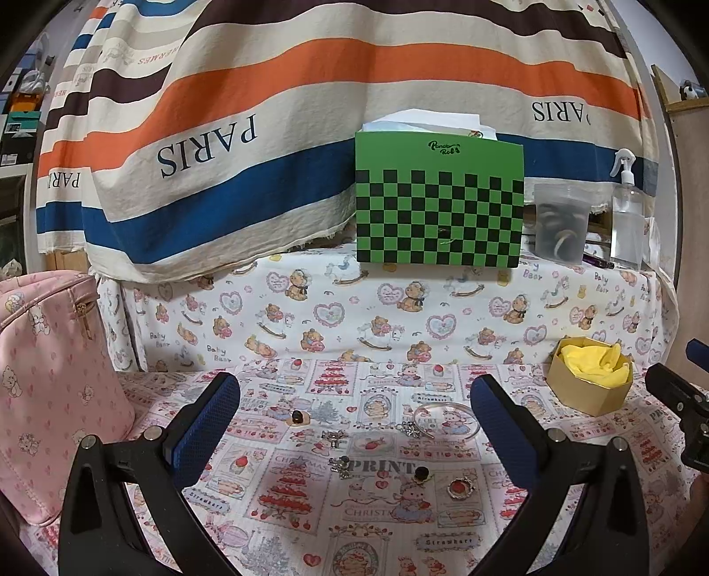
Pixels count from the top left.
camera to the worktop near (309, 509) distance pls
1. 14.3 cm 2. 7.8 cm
1
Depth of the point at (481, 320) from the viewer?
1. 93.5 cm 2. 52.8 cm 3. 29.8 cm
3
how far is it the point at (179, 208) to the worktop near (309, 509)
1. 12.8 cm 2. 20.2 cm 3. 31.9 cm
3
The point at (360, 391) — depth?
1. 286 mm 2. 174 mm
1
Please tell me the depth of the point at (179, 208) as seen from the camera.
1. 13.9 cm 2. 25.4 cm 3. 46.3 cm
2
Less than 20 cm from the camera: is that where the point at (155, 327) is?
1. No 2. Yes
1
